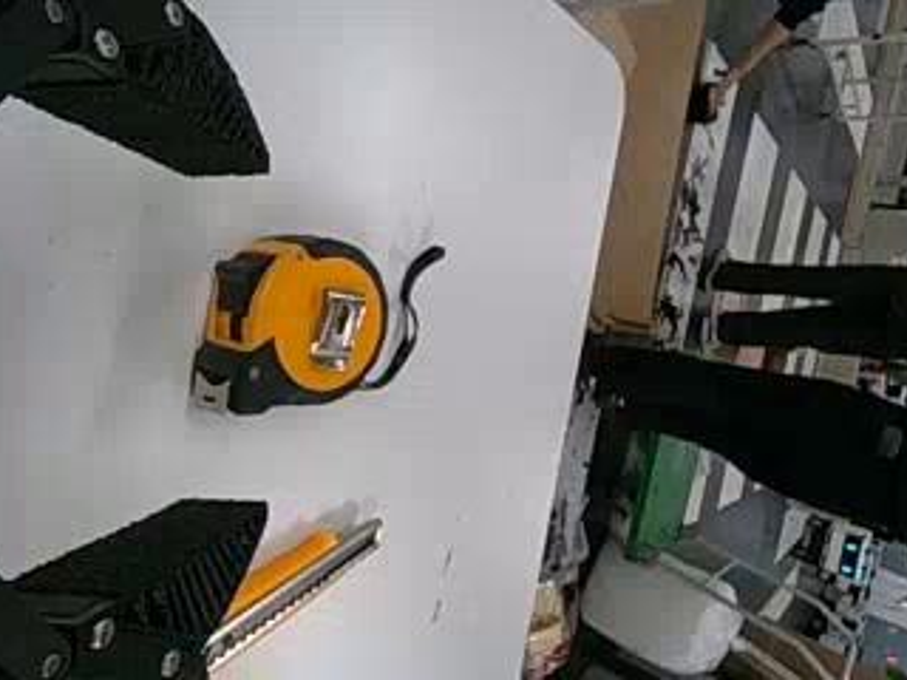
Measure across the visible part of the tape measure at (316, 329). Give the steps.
Physical size ≈ 7.2 cm
Edges: (310, 405), (324, 238)
Size in pixels = √((324 − 310)² + (405 − 238)²) = 168 px
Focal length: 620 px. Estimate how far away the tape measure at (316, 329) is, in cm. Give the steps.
Distance = focal length × physical size / size in pixels = 620 × 7.2 / 168 = 26.6 cm
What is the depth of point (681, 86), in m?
2.153
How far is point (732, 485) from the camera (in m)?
4.125
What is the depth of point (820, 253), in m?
5.064
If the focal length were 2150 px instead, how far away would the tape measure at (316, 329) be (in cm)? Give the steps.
Distance = focal length × physical size / size in pixels = 2150 × 7.2 / 168 = 92.1 cm
